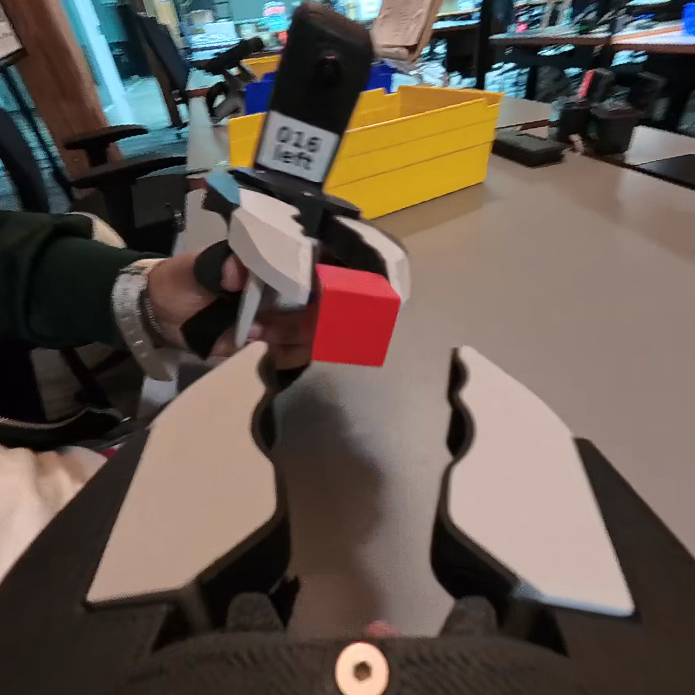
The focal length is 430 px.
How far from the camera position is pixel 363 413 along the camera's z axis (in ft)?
0.893

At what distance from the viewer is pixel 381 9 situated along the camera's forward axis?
1.261m

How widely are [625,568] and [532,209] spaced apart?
1.680 ft

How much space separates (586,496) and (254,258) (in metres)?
0.125

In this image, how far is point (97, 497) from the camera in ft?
0.252

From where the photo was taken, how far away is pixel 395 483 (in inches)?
8.96

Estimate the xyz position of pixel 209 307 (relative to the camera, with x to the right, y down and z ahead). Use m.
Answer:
(-0.073, -0.020, 0.237)

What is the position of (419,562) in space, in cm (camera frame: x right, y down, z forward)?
(3.3, 9.9, 19.1)

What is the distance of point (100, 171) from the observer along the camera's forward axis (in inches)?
37.22

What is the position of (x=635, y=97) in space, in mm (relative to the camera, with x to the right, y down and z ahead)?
(424, -363, 642)

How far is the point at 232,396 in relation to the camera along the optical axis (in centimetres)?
10.3

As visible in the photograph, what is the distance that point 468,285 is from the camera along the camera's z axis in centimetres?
38.7

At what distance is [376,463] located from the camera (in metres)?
0.239

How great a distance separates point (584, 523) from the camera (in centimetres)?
7.0
